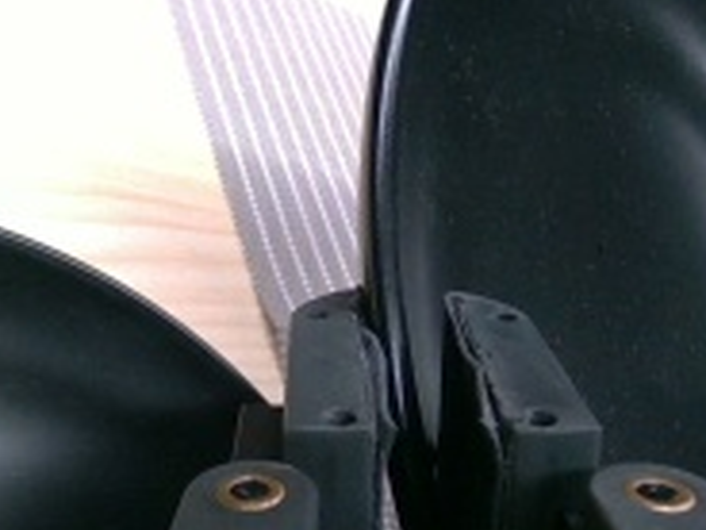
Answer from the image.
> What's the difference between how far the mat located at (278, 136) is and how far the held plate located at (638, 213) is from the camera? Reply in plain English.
Relative to the camera, the mat located at (278, 136) is deeper than the held plate located at (638, 213) by 14.7 centimetres.
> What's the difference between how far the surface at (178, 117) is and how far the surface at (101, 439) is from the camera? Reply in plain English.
Relative to the camera, the surface at (178, 117) is deeper than the surface at (101, 439) by 13.1 centimetres.
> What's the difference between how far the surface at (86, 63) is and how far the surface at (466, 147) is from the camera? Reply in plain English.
Relative to the camera, the surface at (86, 63) is deeper than the surface at (466, 147) by 12.3 centimetres.
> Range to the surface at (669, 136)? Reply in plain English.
The surface at (669, 136) appears at a camera distance of 21.8 centimetres.
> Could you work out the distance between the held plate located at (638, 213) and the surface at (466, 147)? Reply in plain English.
The estimated distance from the surface at (466, 147) to the held plate located at (638, 213) is 5.8 centimetres.
